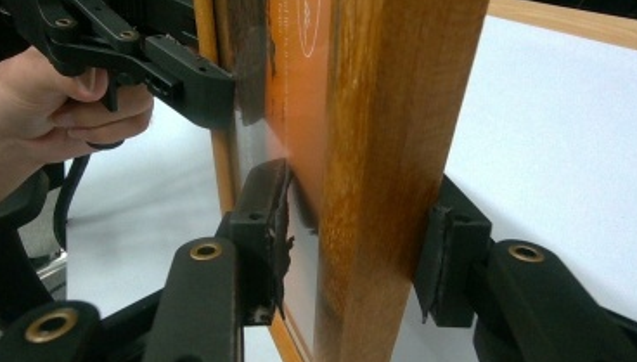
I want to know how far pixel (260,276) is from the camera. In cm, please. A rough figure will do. 8 cm.
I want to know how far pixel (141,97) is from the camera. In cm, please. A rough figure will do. 22 cm.
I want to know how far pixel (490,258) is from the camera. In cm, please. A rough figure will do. 7 cm.
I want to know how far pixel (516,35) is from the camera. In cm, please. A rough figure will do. 39 cm.
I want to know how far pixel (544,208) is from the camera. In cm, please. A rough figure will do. 24 cm.
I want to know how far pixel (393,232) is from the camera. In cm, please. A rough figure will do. 8 cm.
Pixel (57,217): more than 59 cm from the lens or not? No.
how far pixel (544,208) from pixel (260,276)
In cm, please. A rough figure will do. 22 cm.
